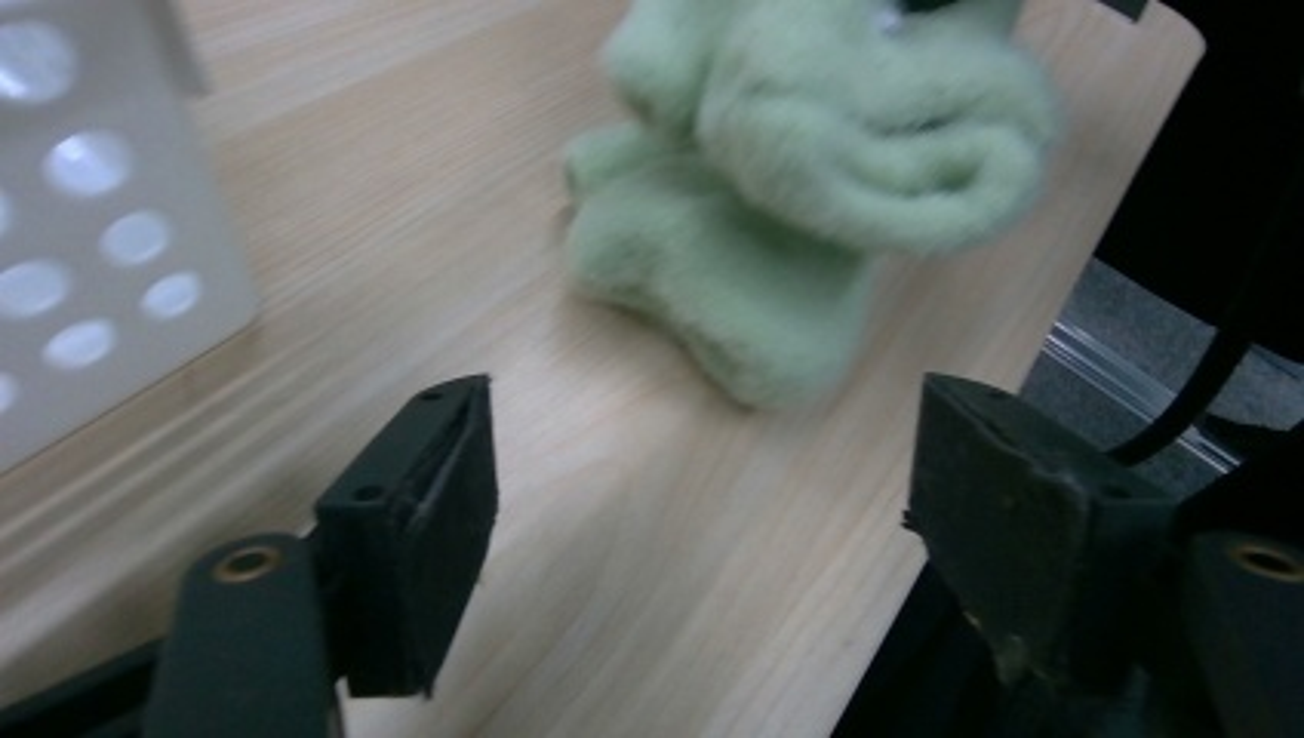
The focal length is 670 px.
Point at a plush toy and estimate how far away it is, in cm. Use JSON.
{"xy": [834, 142], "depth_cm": 11.5}
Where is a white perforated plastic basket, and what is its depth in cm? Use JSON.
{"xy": [124, 275], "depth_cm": 10.3}
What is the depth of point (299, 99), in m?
0.175
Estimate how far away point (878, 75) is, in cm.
11.6
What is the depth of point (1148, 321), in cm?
125.3
